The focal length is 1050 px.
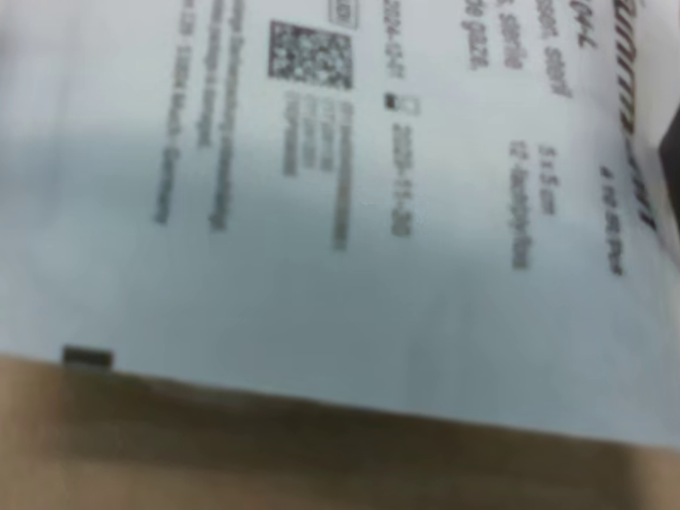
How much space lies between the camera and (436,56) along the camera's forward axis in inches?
4.34

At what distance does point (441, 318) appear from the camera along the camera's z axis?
0.326ft

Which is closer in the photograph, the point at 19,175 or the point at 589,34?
the point at 19,175

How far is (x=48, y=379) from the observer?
0.116 meters

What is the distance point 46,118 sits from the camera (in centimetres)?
9.9

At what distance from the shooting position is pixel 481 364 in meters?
0.099

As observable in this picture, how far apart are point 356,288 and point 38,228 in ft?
0.098

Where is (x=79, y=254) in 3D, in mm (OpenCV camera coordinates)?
(-24, 0, 93)

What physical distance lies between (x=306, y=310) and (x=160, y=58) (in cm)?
2.9

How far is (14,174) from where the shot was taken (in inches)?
3.82

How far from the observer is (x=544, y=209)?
10.7 cm

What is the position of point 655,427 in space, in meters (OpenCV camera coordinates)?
(0.030, 0.017, 0.105)

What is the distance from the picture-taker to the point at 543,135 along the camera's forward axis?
0.363 ft

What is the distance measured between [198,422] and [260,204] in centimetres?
3.2

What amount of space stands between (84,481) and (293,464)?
0.075ft

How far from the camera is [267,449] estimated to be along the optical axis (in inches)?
4.62

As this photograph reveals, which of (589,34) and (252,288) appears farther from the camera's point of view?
(589,34)

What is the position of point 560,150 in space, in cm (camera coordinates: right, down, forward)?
(2.3, -1.1, 11.1)

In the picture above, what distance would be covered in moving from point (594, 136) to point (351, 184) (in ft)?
0.098

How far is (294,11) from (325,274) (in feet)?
0.095
